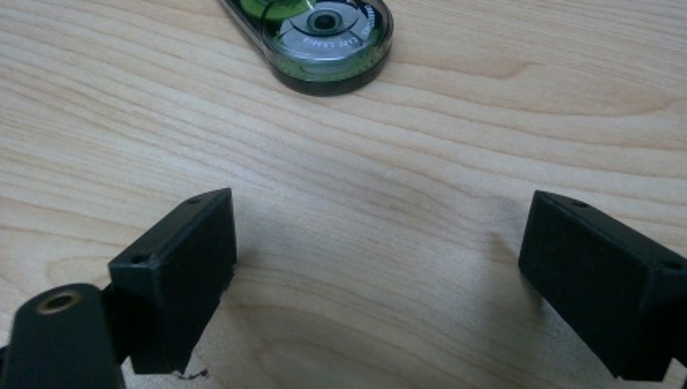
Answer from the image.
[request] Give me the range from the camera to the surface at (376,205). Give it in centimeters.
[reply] 11.2
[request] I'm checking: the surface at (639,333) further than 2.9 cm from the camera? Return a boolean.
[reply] True
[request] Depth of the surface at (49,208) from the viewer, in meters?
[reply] 0.112
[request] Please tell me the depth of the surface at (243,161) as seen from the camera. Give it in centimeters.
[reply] 11.9
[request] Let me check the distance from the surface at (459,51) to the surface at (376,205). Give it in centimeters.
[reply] 7.8
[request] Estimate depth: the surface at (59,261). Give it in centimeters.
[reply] 10.4
